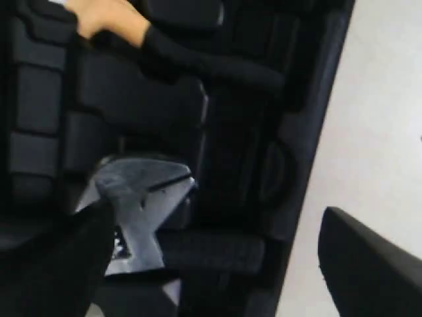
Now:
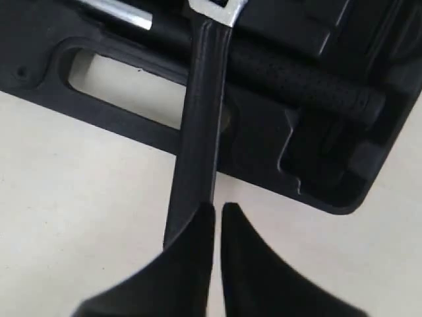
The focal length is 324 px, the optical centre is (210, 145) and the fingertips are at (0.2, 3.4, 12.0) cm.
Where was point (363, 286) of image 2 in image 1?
out of view
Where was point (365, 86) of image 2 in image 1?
[242, 236]
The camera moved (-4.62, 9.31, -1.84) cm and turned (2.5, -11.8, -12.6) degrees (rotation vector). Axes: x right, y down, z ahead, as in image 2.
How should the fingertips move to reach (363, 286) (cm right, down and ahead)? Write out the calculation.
Match in image 1: out of view, so can't triangulate
Estimated depth ~ 23.1 cm
Right of the camera = (x - centre x) * depth / focal length = (363 - 210) * 23.1 / 324 = 10.9 cm
Down from the camera = (y - centre y) * depth / focal length = (286 - 145) * 23.1 / 324 = 10.1 cm
Offset = (right, down, depth) - fingertips = (10.9, 10.1, 23.1) - (0.2, 3.4, 12.0) = (10.7, 6.7, 11.1) cm
If I closed now, would that point be between the fingertips? no
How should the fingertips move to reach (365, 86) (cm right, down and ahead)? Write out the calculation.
Match in image 1: (242, 236)
Lens distortion: small
With the camera's turn undone = (242, 236) rotated by (-2.5, 11.8, 12.6) degrees = (288, 268)
Shift in y = 268 - 86 = 182 px
Pixels from centre = 268 - 145 = 123 px
Depth = (focal length * move down - pixels from centre * move ahead) / shift = (324 * 9.31 - 123 * (-1.84)) / 182 = (3016.44 - (-226.32)) / 182 = 3242.76 / 182 = 17.8 cm
Right of the camera = (x - centre x) * depth / focal length = (365 - 210) * 17.8 / 324 = 8.5 cm
Down from the camera = (y - centre y) * depth / focal length = (86 - 145) * 17.8 / 324 = -3.2 cm
Offset = (right, down, depth) - fingertips = (8.5, -3.2, 17.8) - (0.2, 3.4, 12.0) = (8.3, -6.6, 5.8) cm
If I closed now, would that point be between the fingertips? no
